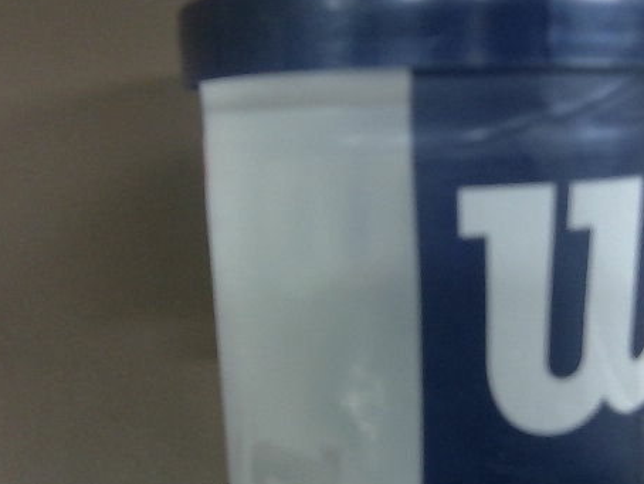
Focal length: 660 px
The range from the camera to the spot at (631, 297) is 189 millimetres.
The estimated depth of the spot at (219, 102) from the camera is 151 millimetres.
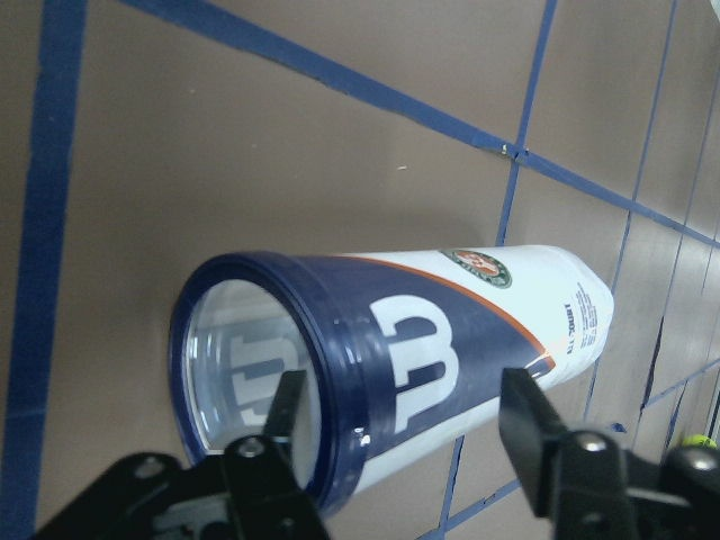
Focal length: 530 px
The range from the camera to the spot at (459, 431) is 171 millimetres.
The estimated depth of the spot at (36, 246) from the camera is 135 millimetres.
